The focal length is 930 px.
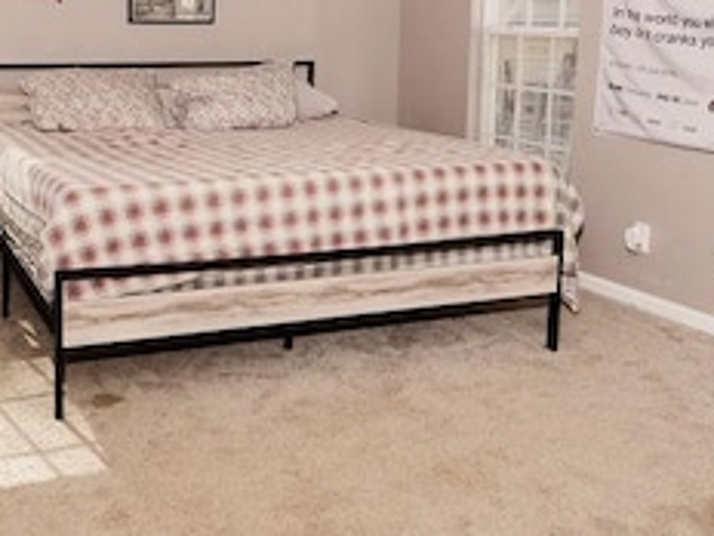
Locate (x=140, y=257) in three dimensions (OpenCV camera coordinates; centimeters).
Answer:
(-71, -3, 298)

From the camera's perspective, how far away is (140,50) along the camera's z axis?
492 cm

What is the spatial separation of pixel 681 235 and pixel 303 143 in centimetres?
161

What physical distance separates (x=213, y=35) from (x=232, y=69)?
31 cm

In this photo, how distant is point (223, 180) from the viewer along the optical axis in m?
3.17

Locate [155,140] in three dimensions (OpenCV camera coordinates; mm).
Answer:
(-916, -577, 4096)

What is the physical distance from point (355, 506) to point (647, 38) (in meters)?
2.58

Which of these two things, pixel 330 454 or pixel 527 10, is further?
pixel 527 10

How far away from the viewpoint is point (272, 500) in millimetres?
2612

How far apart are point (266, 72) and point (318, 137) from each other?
75cm

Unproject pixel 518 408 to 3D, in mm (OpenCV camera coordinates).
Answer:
(494, 432, 3325)

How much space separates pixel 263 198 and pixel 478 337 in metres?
1.18

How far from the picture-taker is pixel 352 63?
5655mm

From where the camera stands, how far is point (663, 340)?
13.4 ft

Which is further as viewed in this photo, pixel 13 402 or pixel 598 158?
pixel 598 158

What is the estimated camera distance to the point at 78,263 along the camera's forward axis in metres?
2.88

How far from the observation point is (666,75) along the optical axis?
4163 mm

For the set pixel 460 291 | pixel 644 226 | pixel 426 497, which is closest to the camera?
pixel 426 497

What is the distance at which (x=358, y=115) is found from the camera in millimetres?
5731

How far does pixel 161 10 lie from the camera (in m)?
4.93

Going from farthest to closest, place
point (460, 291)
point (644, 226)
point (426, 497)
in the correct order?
point (644, 226) → point (460, 291) → point (426, 497)

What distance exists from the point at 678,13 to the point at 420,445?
221 cm

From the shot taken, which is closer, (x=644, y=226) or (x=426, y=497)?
(x=426, y=497)
